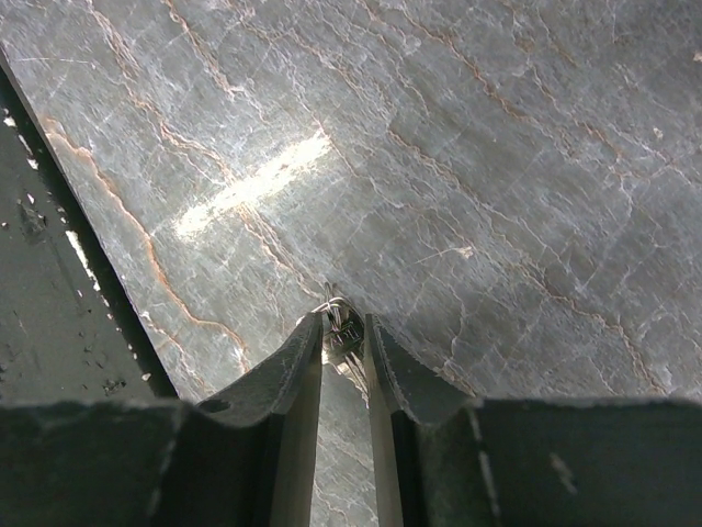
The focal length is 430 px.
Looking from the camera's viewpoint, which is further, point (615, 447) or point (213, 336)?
point (213, 336)

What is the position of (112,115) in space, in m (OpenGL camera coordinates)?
(-0.091, 0.057, -0.163)

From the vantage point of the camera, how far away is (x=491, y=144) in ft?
0.482

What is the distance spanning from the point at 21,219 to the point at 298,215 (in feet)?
0.372

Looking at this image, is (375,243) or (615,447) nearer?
(615,447)

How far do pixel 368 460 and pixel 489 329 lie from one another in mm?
67

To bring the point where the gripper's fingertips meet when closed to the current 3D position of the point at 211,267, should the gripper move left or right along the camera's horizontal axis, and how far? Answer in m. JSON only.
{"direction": "left", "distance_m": 0.050}

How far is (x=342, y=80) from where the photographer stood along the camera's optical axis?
0.497 ft

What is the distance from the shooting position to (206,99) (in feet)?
0.519

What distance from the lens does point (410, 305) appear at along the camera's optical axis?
0.154 meters

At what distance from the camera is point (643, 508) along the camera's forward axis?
0.097 ft

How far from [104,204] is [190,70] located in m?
0.061

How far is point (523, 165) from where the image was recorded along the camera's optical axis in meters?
0.146

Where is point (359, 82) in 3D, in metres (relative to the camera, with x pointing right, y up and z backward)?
(0.004, 0.064, -0.151)

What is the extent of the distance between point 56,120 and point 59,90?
0.45 inches

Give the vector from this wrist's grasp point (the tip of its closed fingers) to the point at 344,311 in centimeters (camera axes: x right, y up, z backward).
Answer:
(0.0, 0.4, -0.7)

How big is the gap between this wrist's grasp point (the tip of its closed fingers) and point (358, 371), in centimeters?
2.1

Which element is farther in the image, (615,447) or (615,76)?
(615,76)

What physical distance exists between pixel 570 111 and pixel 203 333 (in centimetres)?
15.4

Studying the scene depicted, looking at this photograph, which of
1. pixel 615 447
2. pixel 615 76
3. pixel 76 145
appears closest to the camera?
pixel 615 447

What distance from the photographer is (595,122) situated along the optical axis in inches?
5.61

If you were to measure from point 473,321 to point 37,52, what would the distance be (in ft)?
0.639

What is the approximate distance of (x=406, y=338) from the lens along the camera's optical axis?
155 mm

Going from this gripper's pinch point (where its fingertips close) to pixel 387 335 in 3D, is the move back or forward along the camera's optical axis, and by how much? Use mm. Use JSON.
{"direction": "back", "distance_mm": 23}

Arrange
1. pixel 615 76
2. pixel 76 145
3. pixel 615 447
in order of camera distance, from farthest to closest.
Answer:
1. pixel 76 145
2. pixel 615 76
3. pixel 615 447

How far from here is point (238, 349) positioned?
16.4 cm

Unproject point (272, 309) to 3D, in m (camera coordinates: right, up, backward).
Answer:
(-0.029, -0.017, -0.161)
